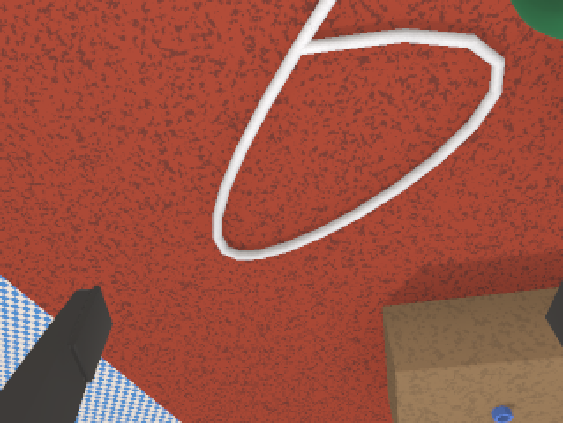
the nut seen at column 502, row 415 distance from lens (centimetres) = 27.2
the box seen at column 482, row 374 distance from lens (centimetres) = 25.6
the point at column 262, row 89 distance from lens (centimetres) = 20.5
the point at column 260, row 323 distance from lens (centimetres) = 30.4
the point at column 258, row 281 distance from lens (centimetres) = 28.0
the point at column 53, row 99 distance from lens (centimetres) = 20.9
